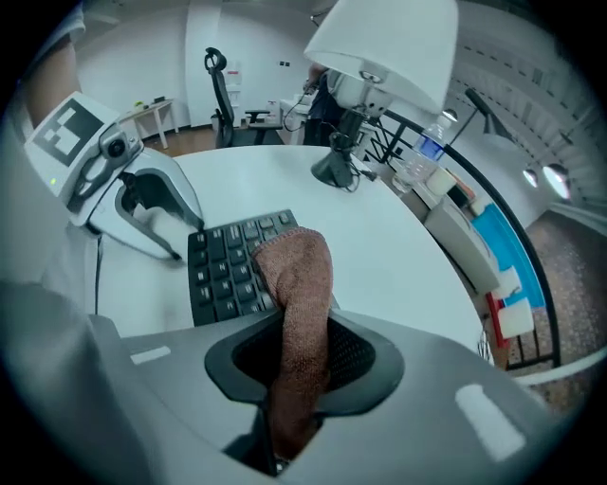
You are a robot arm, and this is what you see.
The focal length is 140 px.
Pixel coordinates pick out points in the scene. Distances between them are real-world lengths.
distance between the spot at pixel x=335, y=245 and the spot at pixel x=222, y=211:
166mm
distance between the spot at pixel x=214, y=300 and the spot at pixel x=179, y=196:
113mm
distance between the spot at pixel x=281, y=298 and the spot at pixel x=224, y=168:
274mm
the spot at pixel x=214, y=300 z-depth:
108mm
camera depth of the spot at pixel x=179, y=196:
119mm
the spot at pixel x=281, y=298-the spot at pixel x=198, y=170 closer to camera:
the spot at pixel x=281, y=298
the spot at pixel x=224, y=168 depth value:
244mm
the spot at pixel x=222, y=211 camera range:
186mm
